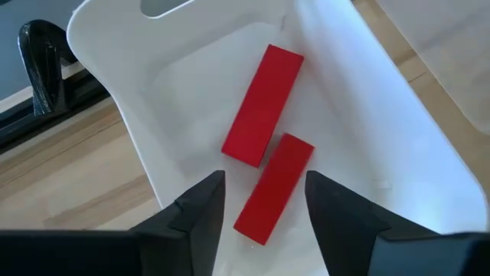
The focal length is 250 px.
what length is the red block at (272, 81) ~9.1 centimeters.
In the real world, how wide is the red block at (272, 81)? ~2.9 centimeters.
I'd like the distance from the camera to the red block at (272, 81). ~18.7 centimeters.
